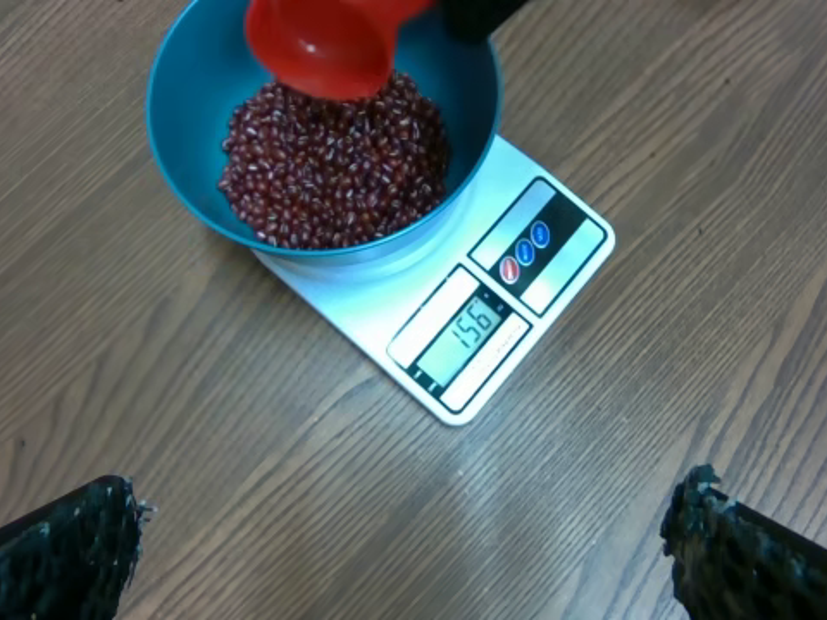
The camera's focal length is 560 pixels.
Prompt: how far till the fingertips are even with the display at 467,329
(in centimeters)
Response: ~20.7 cm.

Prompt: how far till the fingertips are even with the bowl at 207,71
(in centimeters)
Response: ~24.9 cm.

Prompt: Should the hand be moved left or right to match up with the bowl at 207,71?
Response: Left.

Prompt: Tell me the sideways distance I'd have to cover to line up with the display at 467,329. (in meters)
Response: Right by 0.033 m.

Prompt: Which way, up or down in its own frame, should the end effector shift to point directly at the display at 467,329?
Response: Down.

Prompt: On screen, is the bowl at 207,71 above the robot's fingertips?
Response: Yes.

